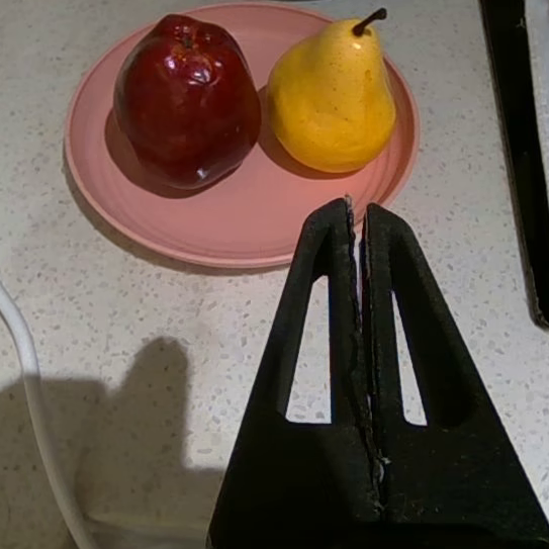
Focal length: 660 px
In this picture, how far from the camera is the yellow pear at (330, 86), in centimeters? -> 31.2
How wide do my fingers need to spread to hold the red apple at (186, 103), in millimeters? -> 64
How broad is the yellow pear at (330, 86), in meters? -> 0.062
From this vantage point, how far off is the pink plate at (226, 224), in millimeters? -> 334
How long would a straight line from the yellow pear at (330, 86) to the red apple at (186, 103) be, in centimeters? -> 7.0
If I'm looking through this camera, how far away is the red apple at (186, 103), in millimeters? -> 290
